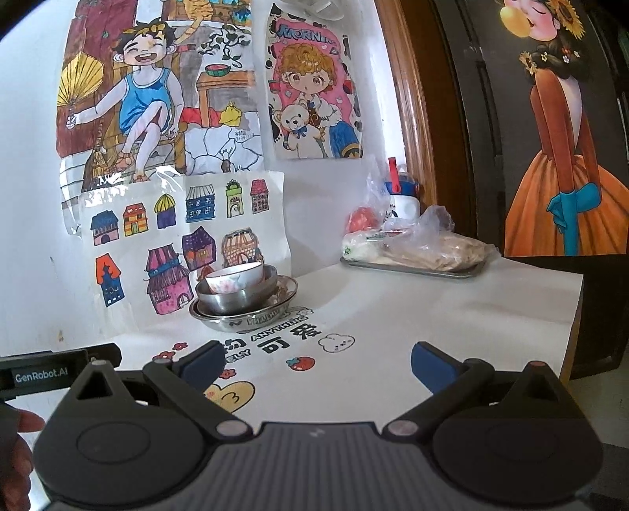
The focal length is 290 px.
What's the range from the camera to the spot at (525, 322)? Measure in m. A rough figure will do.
0.28 metres from the camera.
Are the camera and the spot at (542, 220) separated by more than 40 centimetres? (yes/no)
yes
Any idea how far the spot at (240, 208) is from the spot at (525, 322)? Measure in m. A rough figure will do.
I'd say 0.48 metres.
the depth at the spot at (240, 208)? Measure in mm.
506 millimetres from the camera.
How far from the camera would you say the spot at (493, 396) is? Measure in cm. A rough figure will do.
Looks like 7 centimetres.
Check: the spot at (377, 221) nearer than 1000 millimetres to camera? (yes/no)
yes
